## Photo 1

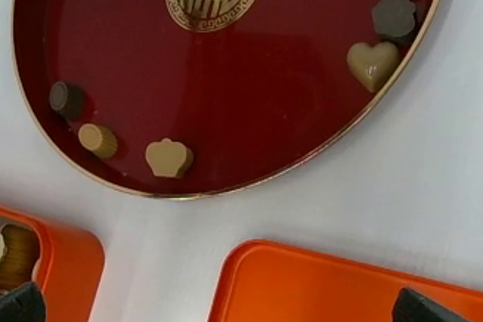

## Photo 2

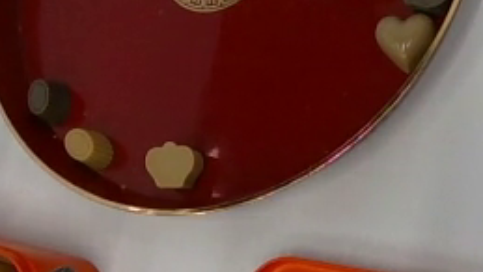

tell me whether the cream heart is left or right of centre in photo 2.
Right.

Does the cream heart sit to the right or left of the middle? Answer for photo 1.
Right.

